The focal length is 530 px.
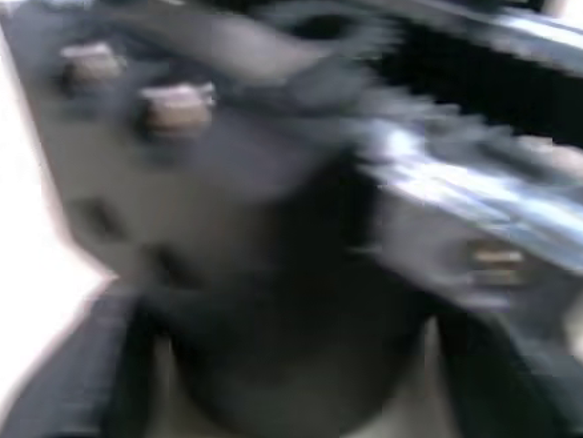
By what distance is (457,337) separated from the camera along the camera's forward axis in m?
0.078

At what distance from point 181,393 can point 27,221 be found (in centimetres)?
5.9

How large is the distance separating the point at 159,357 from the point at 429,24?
5.8 cm

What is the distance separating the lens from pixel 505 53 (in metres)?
0.064

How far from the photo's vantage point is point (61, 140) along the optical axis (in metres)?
0.059

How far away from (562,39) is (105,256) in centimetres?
6.3

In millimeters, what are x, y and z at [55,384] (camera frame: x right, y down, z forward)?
(-29, 20, 61)

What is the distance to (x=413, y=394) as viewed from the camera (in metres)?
0.092

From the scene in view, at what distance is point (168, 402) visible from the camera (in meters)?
0.083

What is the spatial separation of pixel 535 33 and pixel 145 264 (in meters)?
0.054

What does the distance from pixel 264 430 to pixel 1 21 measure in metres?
0.065

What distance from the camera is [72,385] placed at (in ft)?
0.197

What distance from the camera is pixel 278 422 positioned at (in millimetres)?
72

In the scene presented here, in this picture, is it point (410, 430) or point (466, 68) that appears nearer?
point (466, 68)

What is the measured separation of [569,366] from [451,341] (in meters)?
0.017

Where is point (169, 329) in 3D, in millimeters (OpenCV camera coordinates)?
(-17, 15, 71)

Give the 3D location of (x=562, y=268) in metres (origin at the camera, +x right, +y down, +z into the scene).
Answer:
(0.026, 0.005, 0.052)

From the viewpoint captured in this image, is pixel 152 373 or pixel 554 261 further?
pixel 152 373

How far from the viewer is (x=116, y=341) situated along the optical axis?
0.066 meters

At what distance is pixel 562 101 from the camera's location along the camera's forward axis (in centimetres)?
6.6
